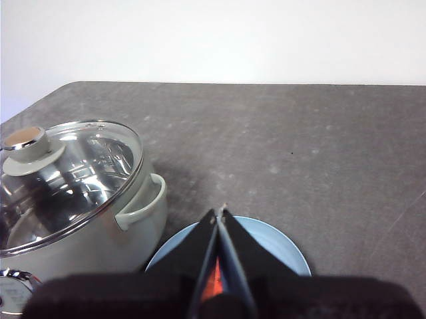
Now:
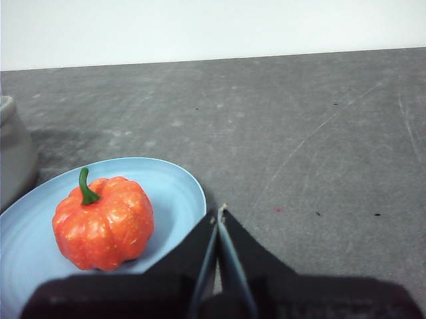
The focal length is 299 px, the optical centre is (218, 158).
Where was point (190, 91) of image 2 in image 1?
[284, 127]
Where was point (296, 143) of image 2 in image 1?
[395, 214]
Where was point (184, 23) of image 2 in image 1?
[280, 49]
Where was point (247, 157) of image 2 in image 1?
[346, 225]
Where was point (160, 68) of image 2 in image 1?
[253, 93]
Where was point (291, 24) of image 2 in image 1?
[395, 55]
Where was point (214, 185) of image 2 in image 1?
[315, 254]
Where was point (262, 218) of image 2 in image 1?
hidden
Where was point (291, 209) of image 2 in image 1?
hidden
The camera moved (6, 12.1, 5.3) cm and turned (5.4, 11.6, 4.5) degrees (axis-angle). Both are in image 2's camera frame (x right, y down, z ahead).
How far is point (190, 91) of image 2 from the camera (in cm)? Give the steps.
Match in image 1: (284, 127)
Lens distortion: small
Corrected for the turn = (284, 127) rotated by (-5.4, -11.6, -4.5) degrees = (221, 153)
Shift in y = 153 − 91 = 62 px
Pixels from centre = 153 − 158 = -5 px
Depth = (focal length × move down − pixels from centre × move ahead) / shift = (299 × 12.1 − (-5) × 5.3) / 62 = (3617.9 − (-26.5)) / 62 = 3644.4 / 62 = 58.8 cm
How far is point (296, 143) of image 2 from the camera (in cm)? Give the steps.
Match in image 1: (395, 214)
Lens distortion: small
Corrected for the turn = (395, 214) rotated by (-5.4, -11.6, -4.5) degrees = (328, 226)
Shift in y = 226 − 143 = 83 px
Pixels from centre = 226 − 158 = 68 px
Depth = (focal length × move down − pixels from centre × move ahead) / shift = (299 × 12.1 − 68 × 5.3) / 83 = (3617.9 − 360.4) / 83 = 3257.5 / 83 = 39.2 cm
